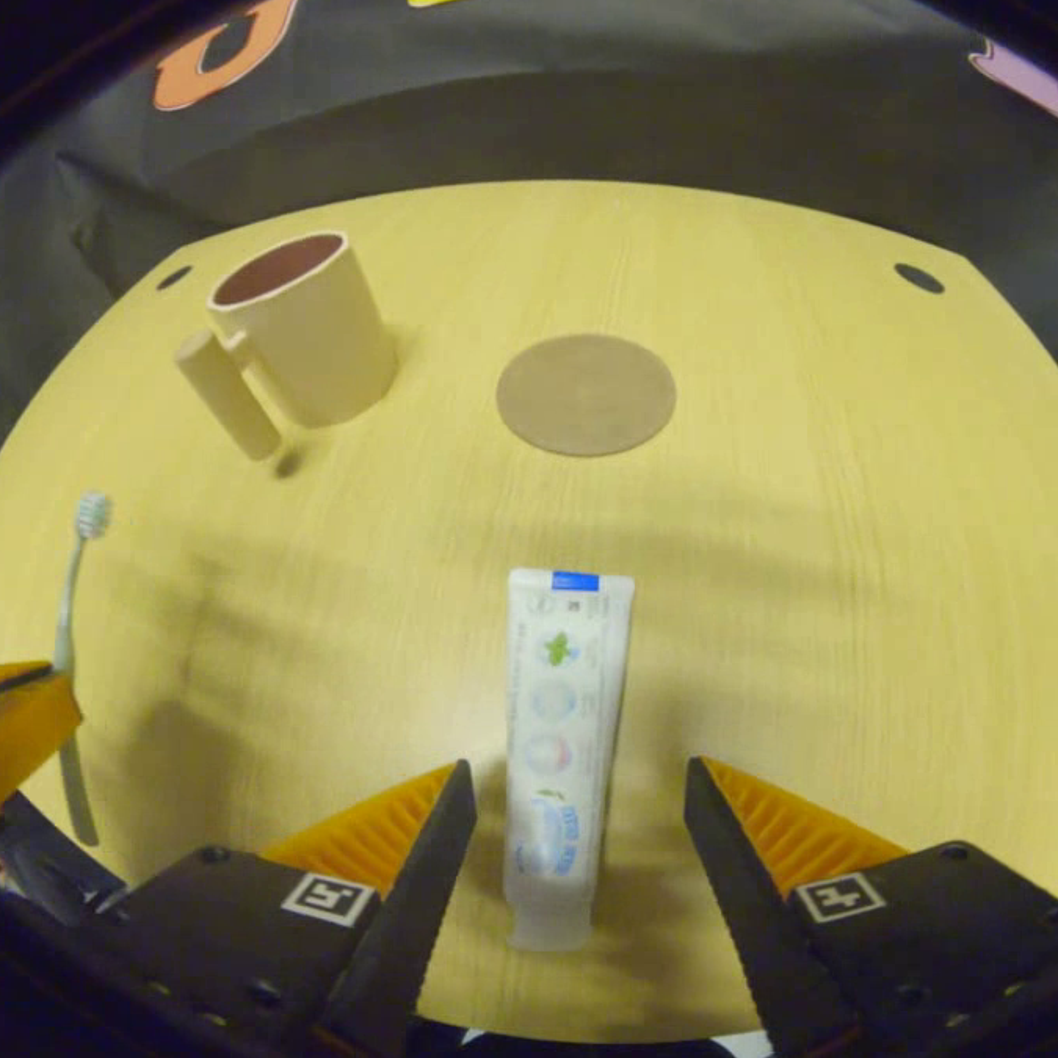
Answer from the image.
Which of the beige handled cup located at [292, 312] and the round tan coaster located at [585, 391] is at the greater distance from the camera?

the round tan coaster

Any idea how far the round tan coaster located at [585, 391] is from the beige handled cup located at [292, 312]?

157 mm

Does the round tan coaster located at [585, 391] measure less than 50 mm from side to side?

no

